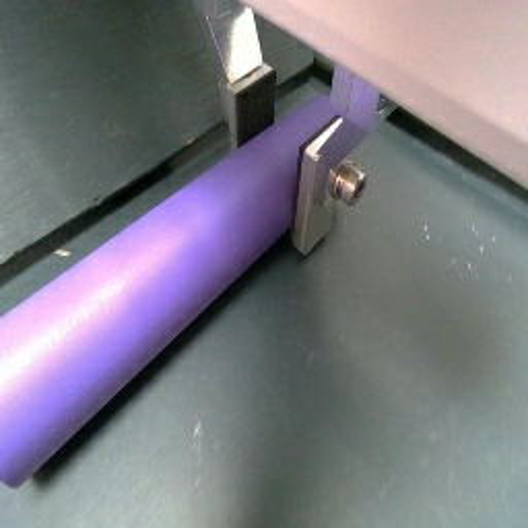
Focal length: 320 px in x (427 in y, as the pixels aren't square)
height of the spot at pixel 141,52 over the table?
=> roughly 3.6 cm
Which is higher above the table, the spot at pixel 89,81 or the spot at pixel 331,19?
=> the spot at pixel 331,19
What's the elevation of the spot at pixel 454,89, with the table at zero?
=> roughly 8.0 cm
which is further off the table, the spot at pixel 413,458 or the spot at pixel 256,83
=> the spot at pixel 256,83
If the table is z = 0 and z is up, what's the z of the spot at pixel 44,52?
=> roughly 4.4 cm
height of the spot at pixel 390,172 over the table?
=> roughly 0.0 cm
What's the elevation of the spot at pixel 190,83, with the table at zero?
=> roughly 2.3 cm
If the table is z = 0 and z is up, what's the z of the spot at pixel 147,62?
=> roughly 3.3 cm
